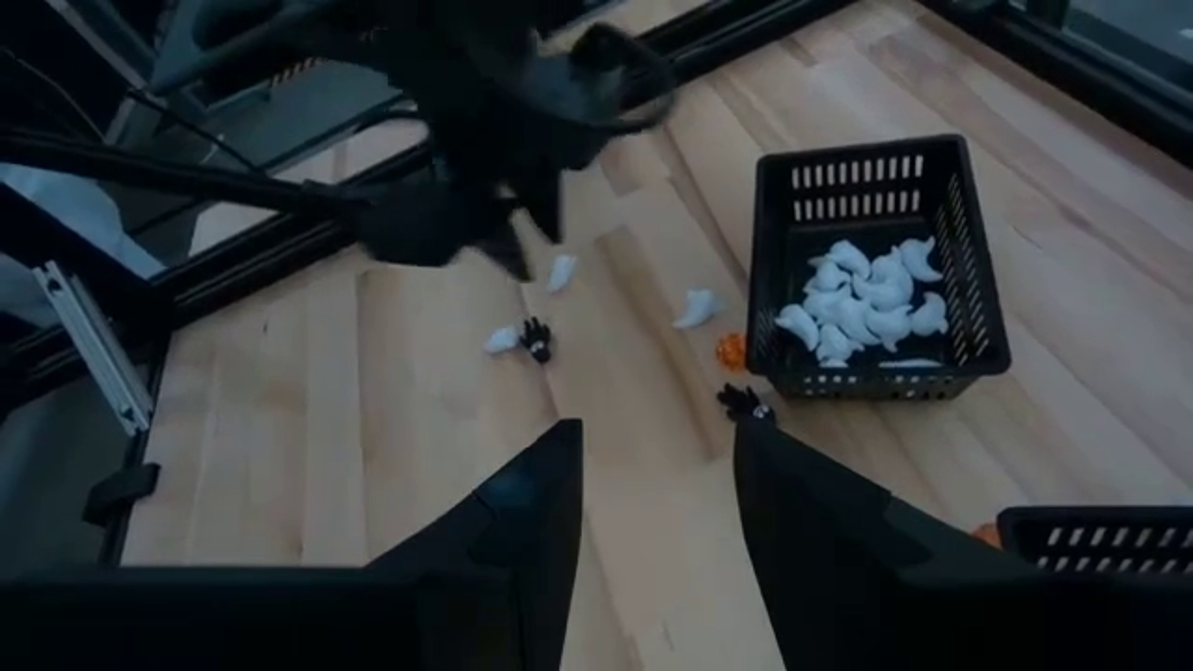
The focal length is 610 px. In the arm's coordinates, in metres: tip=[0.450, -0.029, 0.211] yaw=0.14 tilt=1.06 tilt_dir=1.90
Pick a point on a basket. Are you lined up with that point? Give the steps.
Basket: at (871, 194)
Spot straight below the gripper: (774, 666)
Gap right in the image: about 0.104 m
Gap up in the image: about 0.246 m
Image right, in the arm's axes = (cos(yaw), sin(yaw)) = (cos(0.14), sin(0.14)) = (0.990, 0.140)
Image up, in the arm's axes = (-sin(yaw), cos(yaw)) = (-0.140, 0.990)
Move = gap right * image right + gap up * image up = 0.104 * (0.990, 0.140) + 0.246 * (-0.140, 0.990) = (0.069, 0.258) m
New position = tip + move = (0.450, -0.029) + (0.069, 0.258) = (0.519, 0.229) m
Distance to move = sqrt(0.069^2 + 0.258^2) = 0.267 m
Lined up (within 0.02 m)? 0.267 >= 0.02, so no
